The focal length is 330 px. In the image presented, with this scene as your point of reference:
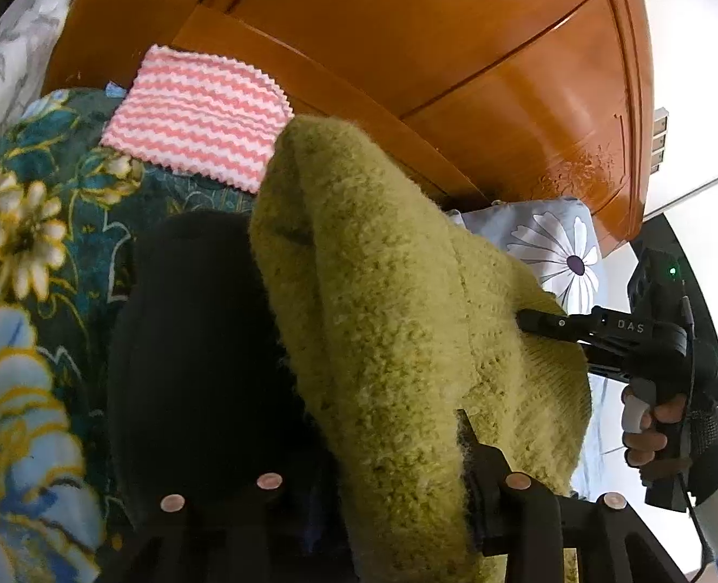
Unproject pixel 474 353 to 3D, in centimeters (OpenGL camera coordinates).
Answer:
(5.9, -3.1, -16.2)

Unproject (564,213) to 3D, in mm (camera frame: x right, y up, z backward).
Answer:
(364, 151, -510)

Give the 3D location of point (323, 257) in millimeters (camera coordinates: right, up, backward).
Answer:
(-10, 9, -93)

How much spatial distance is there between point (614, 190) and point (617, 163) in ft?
0.54

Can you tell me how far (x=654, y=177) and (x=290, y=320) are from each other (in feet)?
6.03

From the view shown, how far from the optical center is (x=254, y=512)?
6.1cm

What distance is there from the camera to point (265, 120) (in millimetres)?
327

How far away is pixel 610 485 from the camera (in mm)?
1170

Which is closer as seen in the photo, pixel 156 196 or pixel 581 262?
pixel 156 196

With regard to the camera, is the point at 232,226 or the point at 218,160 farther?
the point at 218,160

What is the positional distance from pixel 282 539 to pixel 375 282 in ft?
0.22

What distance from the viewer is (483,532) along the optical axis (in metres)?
0.06

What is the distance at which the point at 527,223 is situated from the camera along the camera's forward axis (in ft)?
1.75

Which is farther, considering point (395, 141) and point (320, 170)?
point (395, 141)

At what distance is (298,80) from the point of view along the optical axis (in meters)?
0.33

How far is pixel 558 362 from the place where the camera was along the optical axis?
0.21m

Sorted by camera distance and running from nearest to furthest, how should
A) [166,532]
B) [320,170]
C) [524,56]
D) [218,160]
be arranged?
[166,532] → [320,170] → [218,160] → [524,56]

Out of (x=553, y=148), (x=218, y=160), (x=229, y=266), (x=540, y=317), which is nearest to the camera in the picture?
(x=229, y=266)

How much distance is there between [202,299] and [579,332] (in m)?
0.24

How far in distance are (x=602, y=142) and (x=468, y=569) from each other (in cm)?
80.0

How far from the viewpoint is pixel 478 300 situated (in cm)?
18.5

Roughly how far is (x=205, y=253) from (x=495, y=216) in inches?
21.03

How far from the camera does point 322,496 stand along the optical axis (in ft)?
0.24
